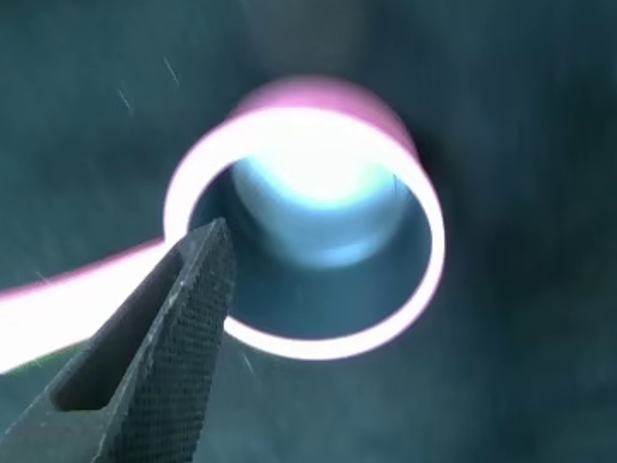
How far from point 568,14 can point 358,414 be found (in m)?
0.213

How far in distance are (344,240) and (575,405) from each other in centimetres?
16.1

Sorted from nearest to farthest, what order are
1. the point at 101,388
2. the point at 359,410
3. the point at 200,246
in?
the point at 101,388 < the point at 200,246 < the point at 359,410

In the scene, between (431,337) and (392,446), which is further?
(392,446)

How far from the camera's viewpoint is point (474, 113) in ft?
0.681

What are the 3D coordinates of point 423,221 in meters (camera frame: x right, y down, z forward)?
(0.041, -0.004, 0.191)

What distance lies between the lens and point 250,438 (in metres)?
0.302

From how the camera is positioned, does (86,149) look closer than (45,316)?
No

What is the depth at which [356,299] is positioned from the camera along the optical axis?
220 millimetres

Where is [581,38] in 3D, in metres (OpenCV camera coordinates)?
(0.100, -0.071, 0.190)

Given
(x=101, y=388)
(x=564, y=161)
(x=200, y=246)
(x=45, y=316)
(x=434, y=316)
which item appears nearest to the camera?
(x=101, y=388)

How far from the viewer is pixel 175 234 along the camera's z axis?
181 millimetres

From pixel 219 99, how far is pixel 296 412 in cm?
16.5

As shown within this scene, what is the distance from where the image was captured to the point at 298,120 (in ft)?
0.527

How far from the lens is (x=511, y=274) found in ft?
0.792

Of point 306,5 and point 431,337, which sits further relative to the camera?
point 431,337

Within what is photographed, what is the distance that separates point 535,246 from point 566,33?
9.0 centimetres

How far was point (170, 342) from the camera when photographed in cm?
9.2

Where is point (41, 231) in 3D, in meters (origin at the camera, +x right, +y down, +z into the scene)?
(-0.109, 0.000, 0.247)

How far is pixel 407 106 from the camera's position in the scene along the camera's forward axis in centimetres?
20.9

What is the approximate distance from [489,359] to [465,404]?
3.2 centimetres

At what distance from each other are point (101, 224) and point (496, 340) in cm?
18.6

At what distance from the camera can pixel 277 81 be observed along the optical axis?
0.684 feet
